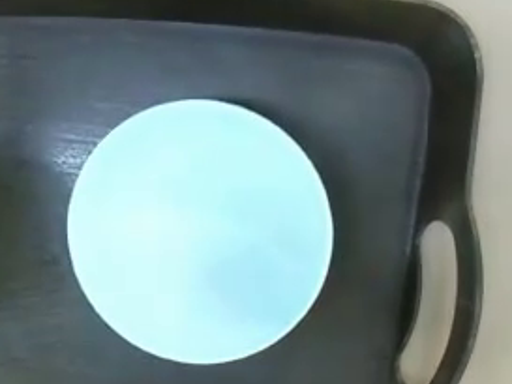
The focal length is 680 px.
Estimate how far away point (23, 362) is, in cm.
37.4
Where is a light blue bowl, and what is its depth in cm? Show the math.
Position in the image: (197, 218)
Edges: (68, 231), (331, 231)
Apparent size = 331 - 68 = 263 px
Actual size: about 11.3 cm
Depth = focal length * actual size / apparent size = 680 * 11.3 / 263 = 29.2 cm
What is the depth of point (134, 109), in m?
0.332
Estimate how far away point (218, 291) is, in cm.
29.3
